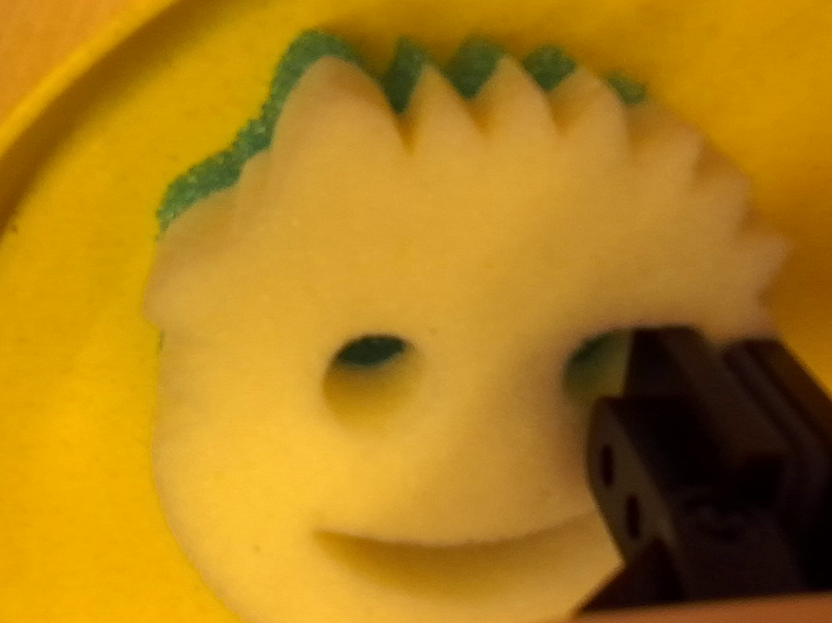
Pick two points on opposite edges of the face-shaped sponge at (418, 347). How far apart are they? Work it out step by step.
Actual size ≈ 9.8 cm
Endpoints: (241, 619), (596, 75)
Size in the image = √((596 - 241)² + (619 - 75)²) = 650 px
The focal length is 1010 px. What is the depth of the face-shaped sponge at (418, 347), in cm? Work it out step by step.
Distance from the camera = focal length × actual size / size in the image = 1010 × 9.8 / 650 = 15.2 cm
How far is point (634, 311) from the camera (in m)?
0.15
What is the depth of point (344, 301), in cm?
14.2
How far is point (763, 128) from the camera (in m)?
0.18
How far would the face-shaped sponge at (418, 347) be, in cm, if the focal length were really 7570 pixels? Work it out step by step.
Distance from the camera = focal length × actual size / size in the image = 7570 × 9.8 / 650 = 114.1 cm
